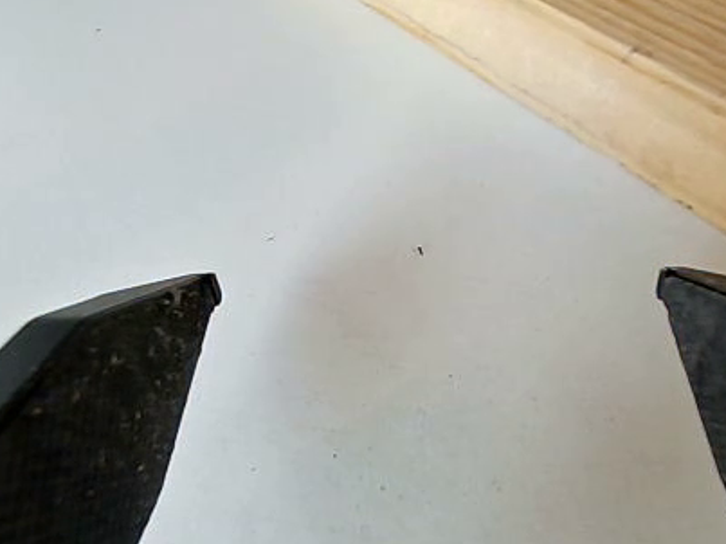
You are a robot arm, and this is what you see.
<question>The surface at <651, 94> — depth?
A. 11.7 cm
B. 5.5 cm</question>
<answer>A.</answer>
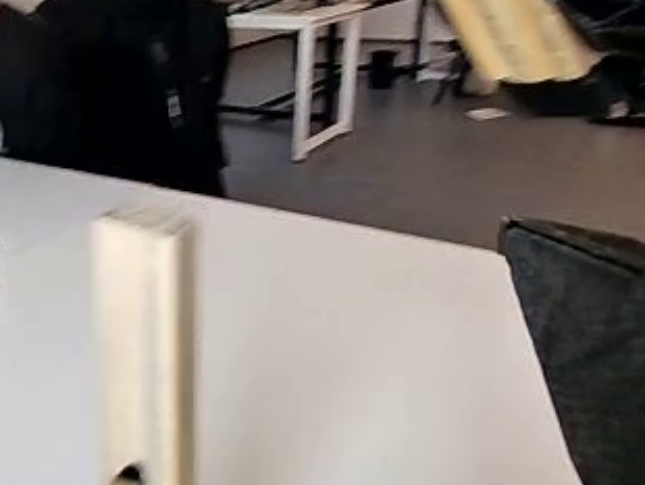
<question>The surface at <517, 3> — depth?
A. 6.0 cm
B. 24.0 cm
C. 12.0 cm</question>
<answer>B.</answer>
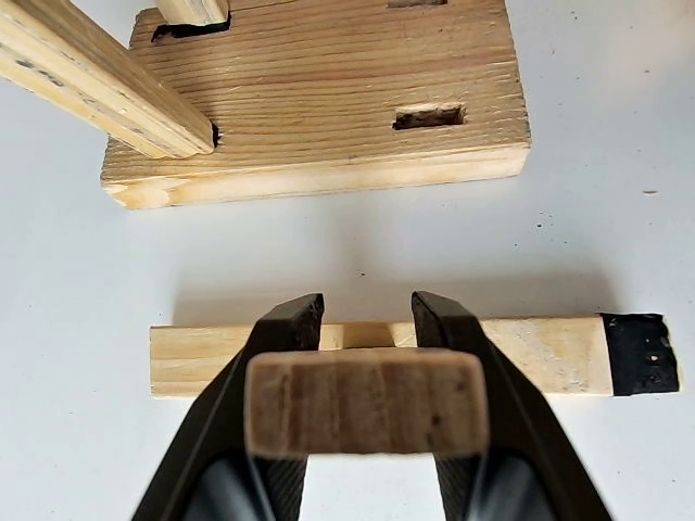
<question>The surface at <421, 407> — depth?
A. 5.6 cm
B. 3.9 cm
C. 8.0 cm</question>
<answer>A.</answer>
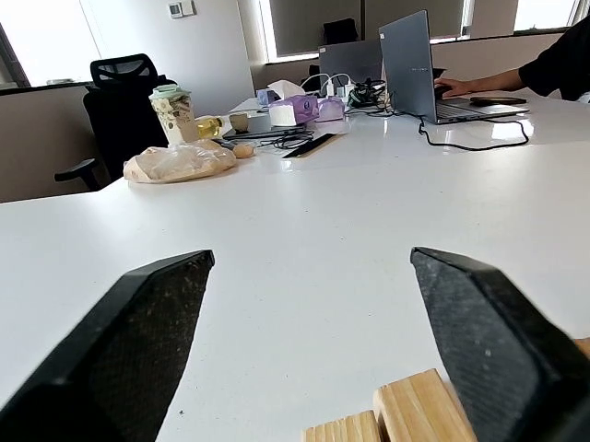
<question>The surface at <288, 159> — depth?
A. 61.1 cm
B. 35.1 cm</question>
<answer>A.</answer>
